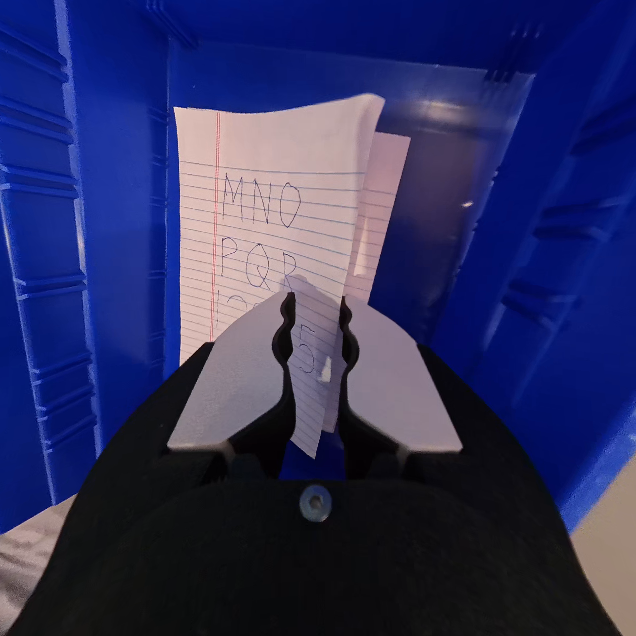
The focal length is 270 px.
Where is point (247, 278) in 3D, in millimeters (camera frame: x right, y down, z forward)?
(-45, -25, 170)

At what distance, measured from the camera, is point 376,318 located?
4.20 inches

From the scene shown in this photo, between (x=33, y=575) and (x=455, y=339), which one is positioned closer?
(x=455, y=339)

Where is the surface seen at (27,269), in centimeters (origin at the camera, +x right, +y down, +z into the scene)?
(-13.1, -2.2, 12.0)

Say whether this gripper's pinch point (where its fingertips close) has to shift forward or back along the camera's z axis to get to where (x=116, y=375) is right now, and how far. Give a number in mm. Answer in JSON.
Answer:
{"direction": "forward", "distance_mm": 34}

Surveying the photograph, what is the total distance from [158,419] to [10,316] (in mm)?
115

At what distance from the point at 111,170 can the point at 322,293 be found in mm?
127

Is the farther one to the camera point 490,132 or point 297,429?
point 297,429

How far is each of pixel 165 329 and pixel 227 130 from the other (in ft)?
0.47

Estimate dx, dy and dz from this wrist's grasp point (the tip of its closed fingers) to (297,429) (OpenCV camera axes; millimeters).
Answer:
(-14, 86, 40)

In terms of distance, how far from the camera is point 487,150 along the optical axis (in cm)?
12.3

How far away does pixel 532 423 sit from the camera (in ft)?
0.23

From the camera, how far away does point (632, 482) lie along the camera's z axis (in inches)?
5.81

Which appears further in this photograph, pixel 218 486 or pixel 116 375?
pixel 116 375

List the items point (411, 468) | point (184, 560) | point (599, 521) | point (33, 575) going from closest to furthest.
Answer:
point (184, 560), point (411, 468), point (599, 521), point (33, 575)

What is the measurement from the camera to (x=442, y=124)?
0.12 m

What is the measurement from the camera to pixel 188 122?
0.15m

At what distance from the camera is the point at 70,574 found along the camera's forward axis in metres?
0.04

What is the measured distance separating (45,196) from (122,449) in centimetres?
12.8

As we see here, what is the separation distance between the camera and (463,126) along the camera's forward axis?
0.12 m

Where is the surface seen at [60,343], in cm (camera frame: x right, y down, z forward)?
(-13.6, 1.3, 14.1)

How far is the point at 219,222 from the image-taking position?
0.540 feet

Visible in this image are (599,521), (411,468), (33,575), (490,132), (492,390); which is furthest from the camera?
(33,575)

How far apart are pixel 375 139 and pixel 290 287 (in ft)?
0.29

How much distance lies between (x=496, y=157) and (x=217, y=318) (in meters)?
0.18

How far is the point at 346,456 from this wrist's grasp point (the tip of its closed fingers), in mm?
113

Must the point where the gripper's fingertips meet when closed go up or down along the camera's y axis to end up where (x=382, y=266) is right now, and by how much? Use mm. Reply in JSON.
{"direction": "up", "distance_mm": 19}
